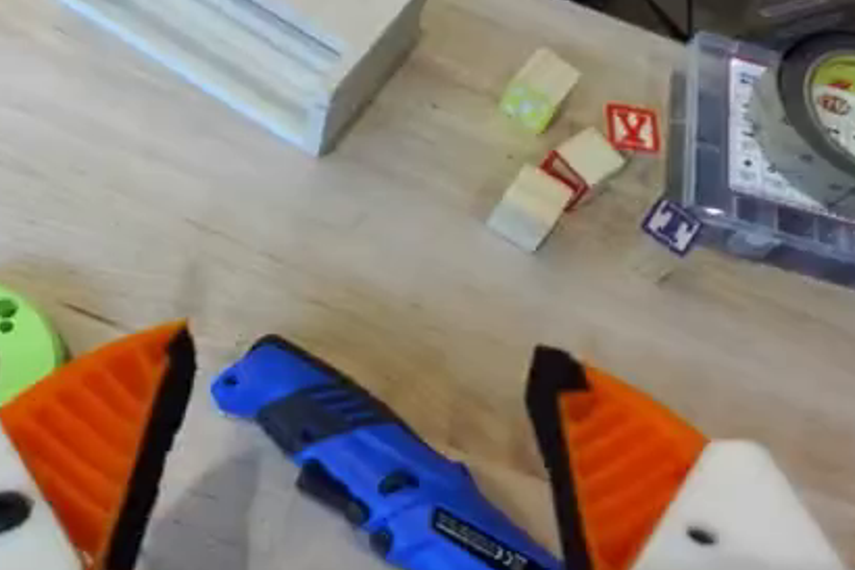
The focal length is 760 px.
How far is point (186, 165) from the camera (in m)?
0.41
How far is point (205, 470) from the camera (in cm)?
34.7
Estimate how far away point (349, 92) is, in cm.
39.9
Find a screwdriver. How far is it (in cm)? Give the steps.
Location: (397, 504)
Endpoints: (381, 557), (462, 464)
Span in pixels = √((462 - 381)² + (557 - 464)²) = 123 px
True span ≈ 5.2 cm
Depth = focal length × true span / span in pixels = 760 × 5.2 / 123 = 32.1 cm
